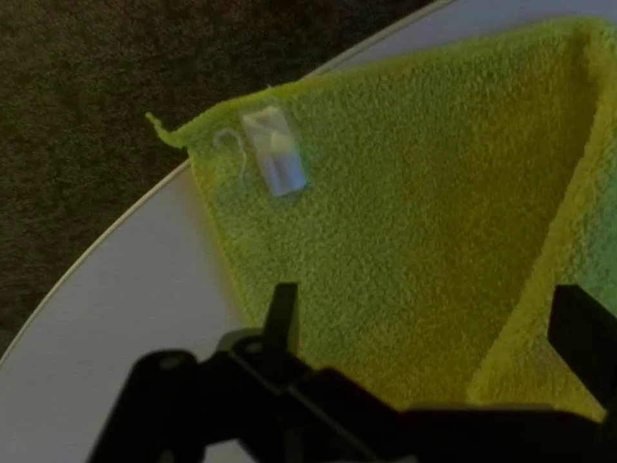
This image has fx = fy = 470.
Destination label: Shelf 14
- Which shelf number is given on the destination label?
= Shelf 14
- How far off is the surface at (429, 335) from whoever took this picture? [cm] Just the number.
= 22.9
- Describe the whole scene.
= A yellow-green cloth is spread over a light surface with a rounded edge, and part of the cloth is folded over on the right. Dark gripper parts fill the bottom of the view, and a dark, speckled floor is visible at the upper left. The lighting is dim.
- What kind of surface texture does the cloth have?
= It has a fuzzy, looped texture like terry cloth.
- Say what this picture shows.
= A yellow-green towel with a small white tag lies on a pale, curved-edged surface, with dark gripper parts in front.
- Is the surface at (133, 314) in front of the white tag seen at (274, 151), as seen from the camera? (Y/N)
= N
